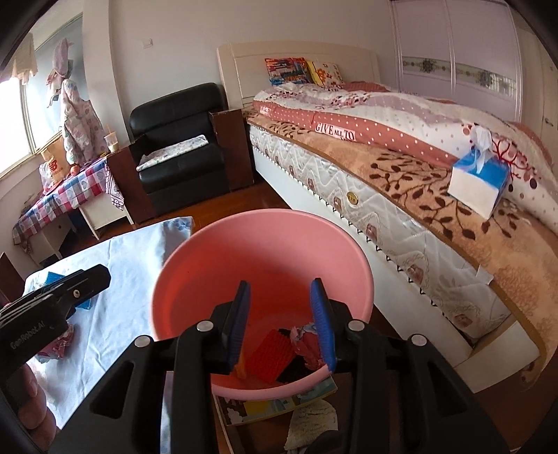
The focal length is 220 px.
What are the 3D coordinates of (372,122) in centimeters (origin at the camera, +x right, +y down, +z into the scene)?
(23.4, -27.4, 46.2)

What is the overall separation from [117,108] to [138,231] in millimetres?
1793

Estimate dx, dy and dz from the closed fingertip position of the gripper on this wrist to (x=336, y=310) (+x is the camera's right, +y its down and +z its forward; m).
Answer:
(0.025, 0.000, -0.037)

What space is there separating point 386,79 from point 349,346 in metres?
3.095

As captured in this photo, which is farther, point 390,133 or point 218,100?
point 218,100

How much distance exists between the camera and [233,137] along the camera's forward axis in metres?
1.233

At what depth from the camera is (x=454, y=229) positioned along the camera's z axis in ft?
0.894

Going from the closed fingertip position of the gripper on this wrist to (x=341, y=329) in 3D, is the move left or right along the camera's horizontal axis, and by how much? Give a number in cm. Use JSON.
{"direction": "right", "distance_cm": 2.4}

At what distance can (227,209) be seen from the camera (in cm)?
129.5

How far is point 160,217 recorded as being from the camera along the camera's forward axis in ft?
4.327

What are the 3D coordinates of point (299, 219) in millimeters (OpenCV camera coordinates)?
(24, -13, 273)

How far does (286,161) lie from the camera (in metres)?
0.890

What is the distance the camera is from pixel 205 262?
272 mm

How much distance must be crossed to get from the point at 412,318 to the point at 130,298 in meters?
0.588

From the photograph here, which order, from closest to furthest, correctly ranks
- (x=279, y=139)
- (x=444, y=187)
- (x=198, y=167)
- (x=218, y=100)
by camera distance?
(x=444, y=187), (x=279, y=139), (x=198, y=167), (x=218, y=100)

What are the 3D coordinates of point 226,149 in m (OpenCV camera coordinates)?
(-0.341, -0.510, 1.258)

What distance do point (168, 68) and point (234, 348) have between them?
2131 mm

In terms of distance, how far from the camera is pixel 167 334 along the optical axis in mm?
172

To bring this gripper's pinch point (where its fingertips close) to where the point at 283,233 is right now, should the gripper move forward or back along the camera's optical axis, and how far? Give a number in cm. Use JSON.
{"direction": "forward", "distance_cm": 16.2}

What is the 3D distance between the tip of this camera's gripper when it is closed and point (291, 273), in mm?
202

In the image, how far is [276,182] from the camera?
1133mm

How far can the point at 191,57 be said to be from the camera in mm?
1312

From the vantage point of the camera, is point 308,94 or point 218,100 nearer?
point 308,94

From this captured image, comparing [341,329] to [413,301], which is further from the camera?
[413,301]

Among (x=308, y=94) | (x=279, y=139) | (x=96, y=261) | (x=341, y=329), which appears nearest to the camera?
(x=341, y=329)

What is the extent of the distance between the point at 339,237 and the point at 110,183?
4.732ft

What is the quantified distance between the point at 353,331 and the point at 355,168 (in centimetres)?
47.3
